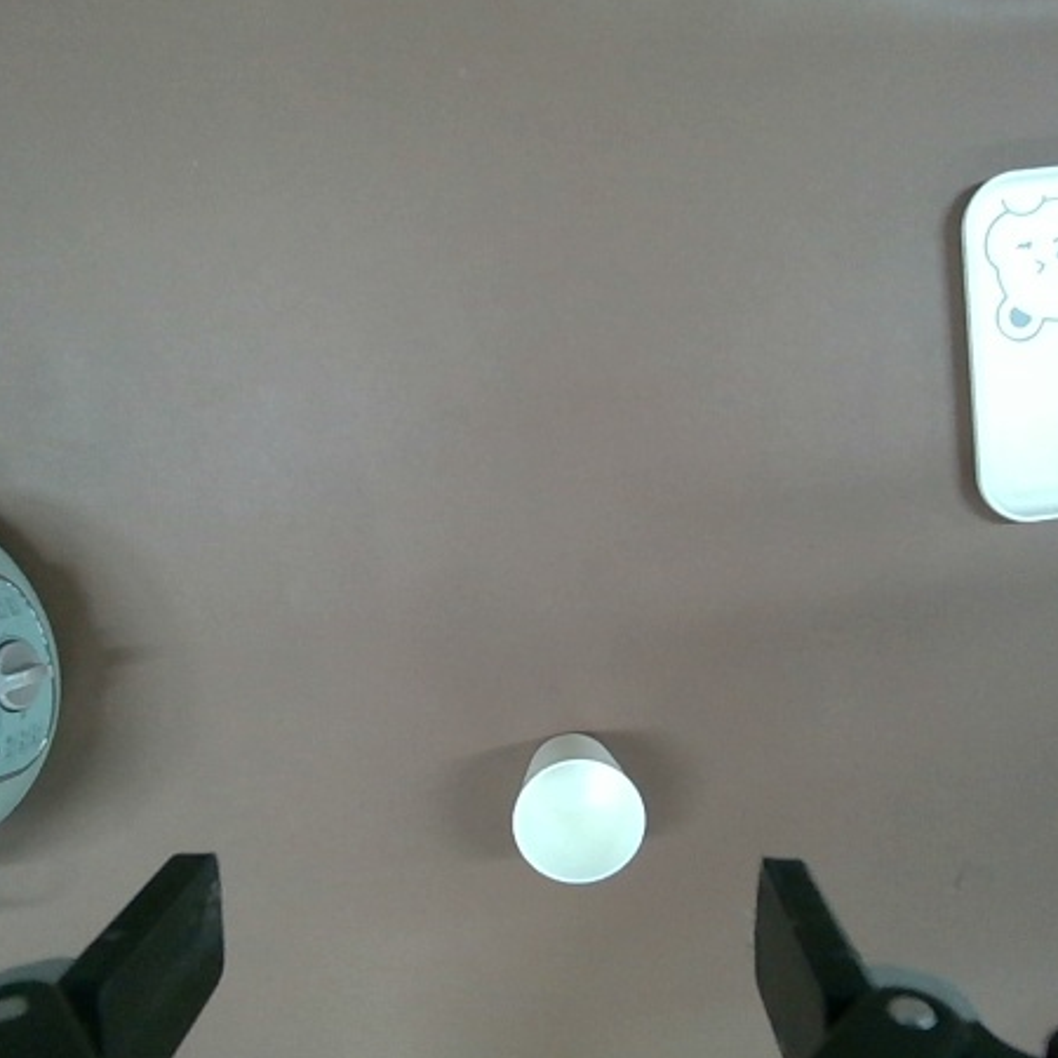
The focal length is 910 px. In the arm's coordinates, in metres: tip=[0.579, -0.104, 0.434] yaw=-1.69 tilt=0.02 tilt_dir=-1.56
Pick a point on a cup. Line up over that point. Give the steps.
Cup: at (581, 809)
Spot straight below the gripper: (518, 600)
Error right in the image ≈ 0.034 m
Error up in the image ≈ -0.110 m
Image right, in the arm's axes = (cos(yaw), sin(yaw)) = (cos(-1.69), sin(-1.69)) = (-0.119, -0.993)
Image up, in the arm's axes = (-sin(yaw), cos(yaw)) = (0.993, -0.119)
Move = error right × image right + error up × image up = 0.034 × (-0.119, -0.993) + (-0.110) × (0.993, -0.119) = (-0.113, -0.021) m
Target = tip + move = (0.579, -0.104) + (-0.113, -0.021) = (0.466, -0.125) m
Distance to move = √((-0.113)² + (-0.021)²) = 0.115 m
Lined up before the move (within 0.02 m)? 0.115 ≥ 0.02, so no
